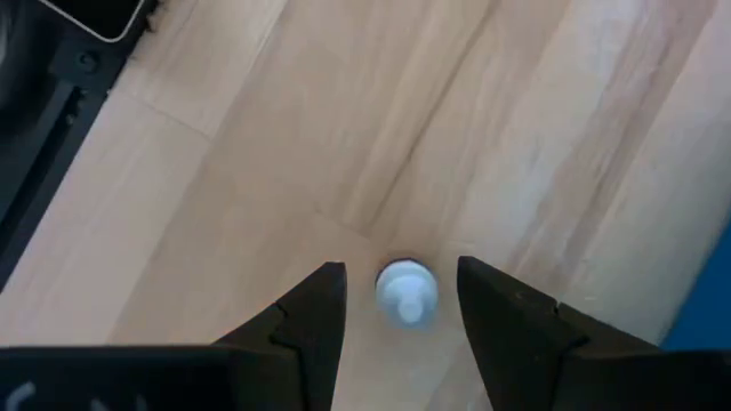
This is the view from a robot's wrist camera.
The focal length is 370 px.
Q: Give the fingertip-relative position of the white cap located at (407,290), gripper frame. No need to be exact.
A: right by 0 centimetres, down by 1 centimetre, forward by 1 centimetre
